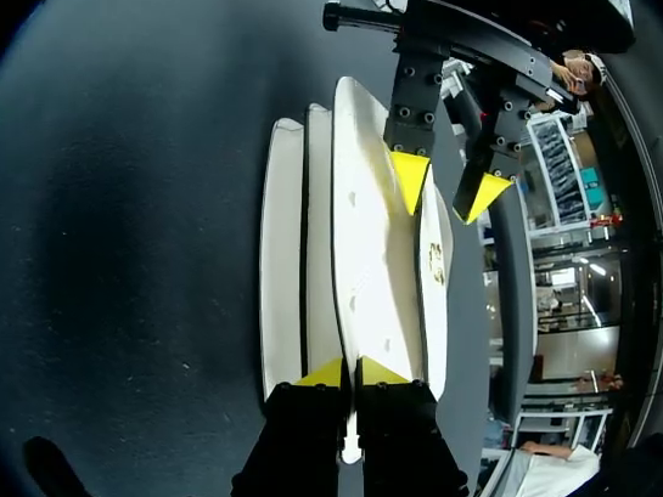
The distance from pixel 248,449 to the bag at 366,227 is 14.3 cm.
From the viewpoint of this photo, the bag at 366,227 is 12.9 cm away.
The distance from the camera to pixel 258,141 is 15.2 cm.
